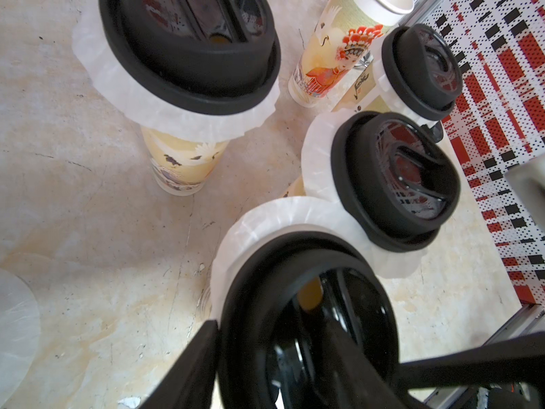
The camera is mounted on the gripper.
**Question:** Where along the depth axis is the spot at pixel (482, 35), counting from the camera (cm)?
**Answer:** roughly 54.7 centimetres

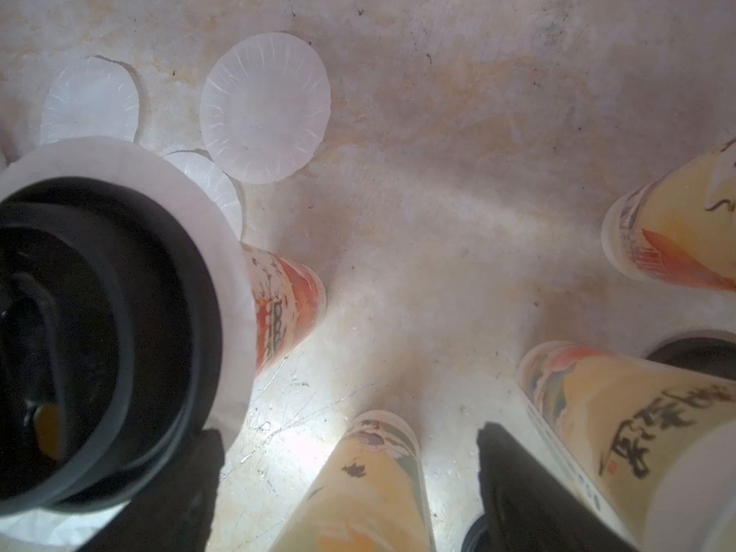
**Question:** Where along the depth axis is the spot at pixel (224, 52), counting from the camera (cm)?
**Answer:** roughly 27.8 centimetres

